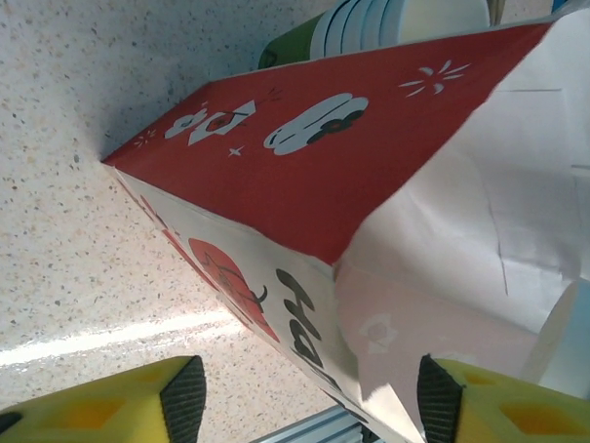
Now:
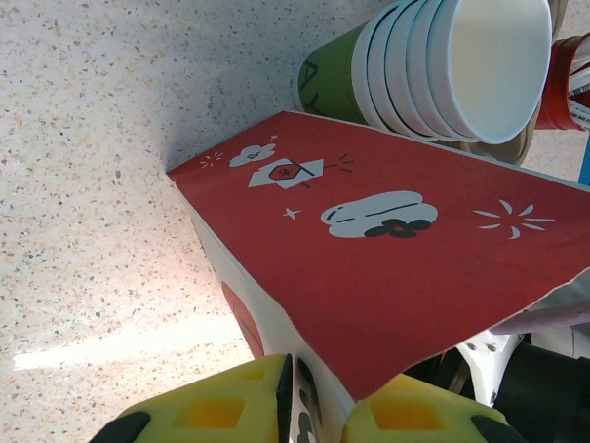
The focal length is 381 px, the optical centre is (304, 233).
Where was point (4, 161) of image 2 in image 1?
out of view
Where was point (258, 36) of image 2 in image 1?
[218, 23]
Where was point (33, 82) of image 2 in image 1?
out of view
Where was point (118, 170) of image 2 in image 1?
[76, 154]
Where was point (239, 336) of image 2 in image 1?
[204, 322]
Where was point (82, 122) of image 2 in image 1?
[36, 104]
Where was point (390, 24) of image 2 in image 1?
[347, 11]
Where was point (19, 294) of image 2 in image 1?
out of view
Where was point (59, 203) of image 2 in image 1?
[14, 188]
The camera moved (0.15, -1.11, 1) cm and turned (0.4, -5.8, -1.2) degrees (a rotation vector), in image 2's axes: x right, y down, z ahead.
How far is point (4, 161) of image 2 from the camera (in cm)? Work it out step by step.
In image 1: out of view, so can't triangulate
Depth by eye ≈ 23.3 cm
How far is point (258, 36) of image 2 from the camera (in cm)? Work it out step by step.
In image 1: (218, 23)
Lens distortion: small
Without the rotation = (218, 23) rotated by (-0.4, 5.8, 1.2) degrees = (262, 29)
Disparity in y = 29 − 36 = -7 px, too small to triangulate
Depth by eye ≈ 30.1 cm
